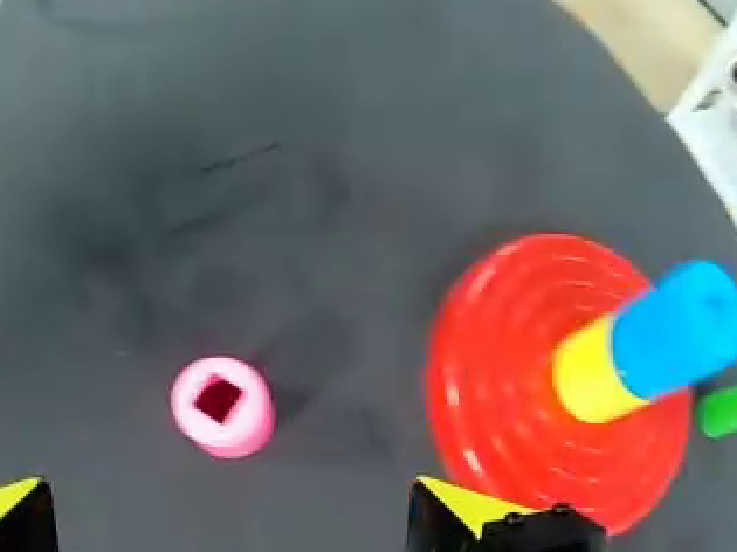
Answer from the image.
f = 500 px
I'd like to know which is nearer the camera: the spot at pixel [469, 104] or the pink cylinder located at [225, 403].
The pink cylinder located at [225, 403]
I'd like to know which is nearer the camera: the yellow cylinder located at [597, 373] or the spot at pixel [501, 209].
The yellow cylinder located at [597, 373]
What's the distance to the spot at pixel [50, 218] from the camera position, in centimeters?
25.2 cm
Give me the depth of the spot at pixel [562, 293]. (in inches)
9.9 in
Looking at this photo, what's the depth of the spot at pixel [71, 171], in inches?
10.5 in
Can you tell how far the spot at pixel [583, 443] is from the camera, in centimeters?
21.9 cm
